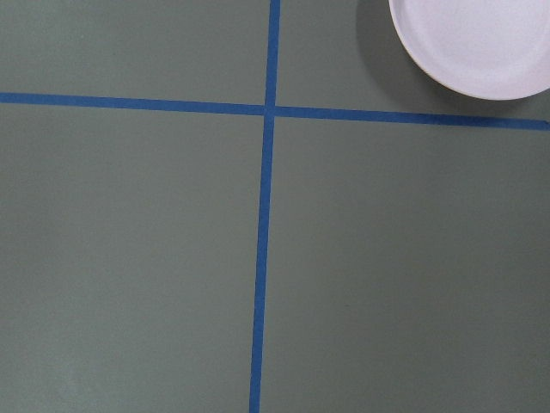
Please tell me the depth of the spot at pixel (389, 337) as seen from the camera. Use cm. A rough figure will do. Leave out the unit.

39

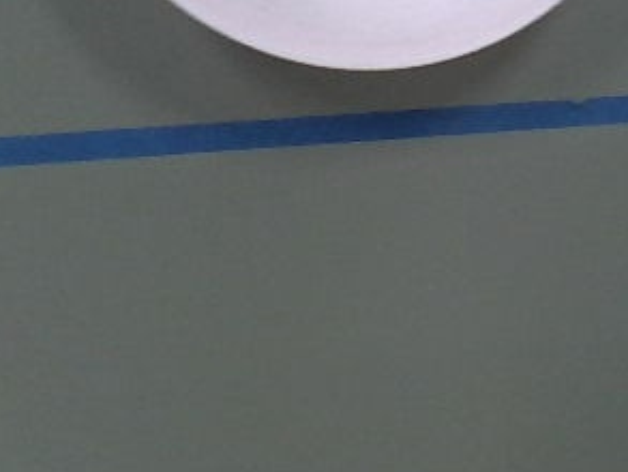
Please tell me the depth of the spot at pixel (511, 213) as seen from the camera. Use cm. A rough figure will do. Leave out the unit.

35

